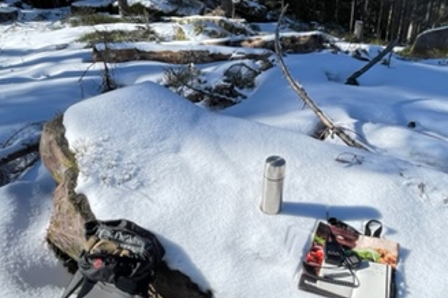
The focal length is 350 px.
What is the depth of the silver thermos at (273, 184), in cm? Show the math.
Opposite edges: (275, 155), (270, 214)
True size across the line of sight ≈ 33.8 cm
Size in pixels = √((275 − 270)² + (214 − 155)²) = 59 px
Depth = focal length × true size / size in pixels = 350 × 33.8 / 59 = 200.5 cm
